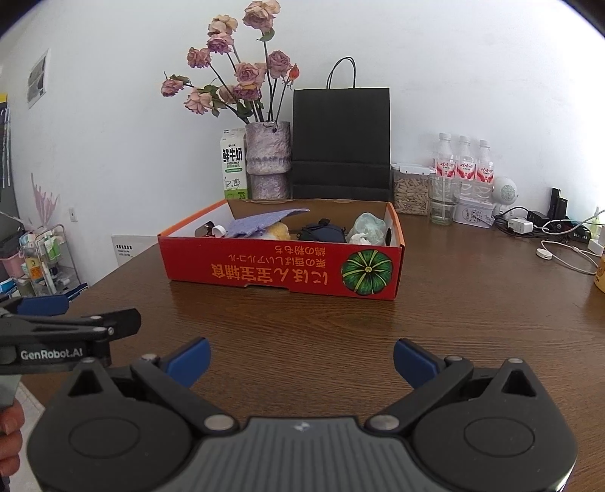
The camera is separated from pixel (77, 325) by 11.1 cm.
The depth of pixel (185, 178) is 92.4 cm.
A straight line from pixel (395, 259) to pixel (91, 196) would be 147.1 cm long.
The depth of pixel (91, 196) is 109.3 cm.
